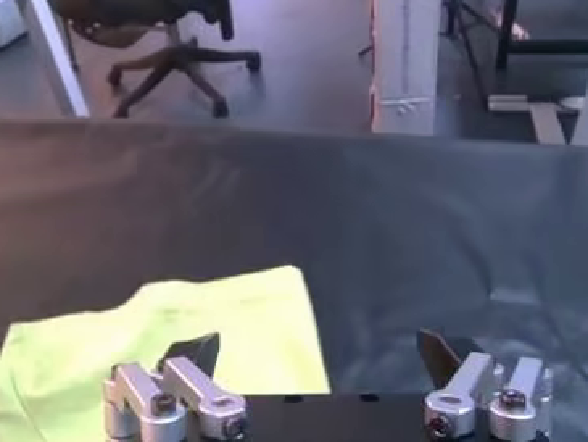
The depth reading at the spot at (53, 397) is 0.26 m.
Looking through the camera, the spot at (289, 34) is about 2.44 m away.
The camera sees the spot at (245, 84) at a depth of 2.13 m.
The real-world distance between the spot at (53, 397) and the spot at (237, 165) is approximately 0.20 m.
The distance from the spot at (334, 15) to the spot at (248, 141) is 2.37 m.
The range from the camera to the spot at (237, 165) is 0.39 m.
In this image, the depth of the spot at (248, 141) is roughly 0.41 m.
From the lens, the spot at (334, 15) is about 2.57 m away.
